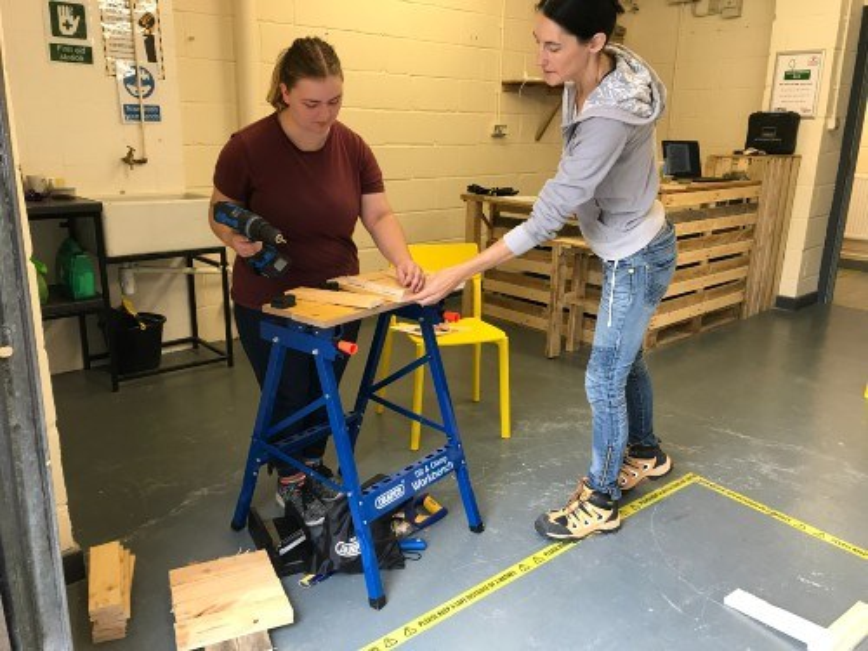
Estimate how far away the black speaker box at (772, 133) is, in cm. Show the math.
Edges: (746, 132), (798, 132)
Physical span ≈ 35.6 cm
Apparent span = 798 - 746 = 52 px
Focal length ≈ 710 px
Depth = focal length · physical span / apparent span = 710 · 35.6 / 52 = 486.1 cm
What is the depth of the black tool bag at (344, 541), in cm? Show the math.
Edges: (313, 557), (405, 557)
Physical span ≈ 26.6 cm
Apparent span = 405 - 313 = 92 px
Depth = focal length · physical span / apparent span = 710 · 26.6 / 92 = 205.3 cm
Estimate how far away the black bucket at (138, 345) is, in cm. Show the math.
Edges: (120, 306), (120, 376)
Physical span ≈ 35.4 cm
Apparent span = 376 - 306 = 70 px
Depth = focal length · physical span / apparent span = 710 · 35.4 / 70 = 359.1 cm
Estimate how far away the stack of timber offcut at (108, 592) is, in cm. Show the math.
Edges: (111, 541), (110, 640)
Physical span ≈ 26.2 cm
Apparent span = √((111 - 110)² + (640 - 541)²) = 99 px
Depth = focal length · physical span / apparent span = 710 · 26.2 / 99 = 187.9 cm
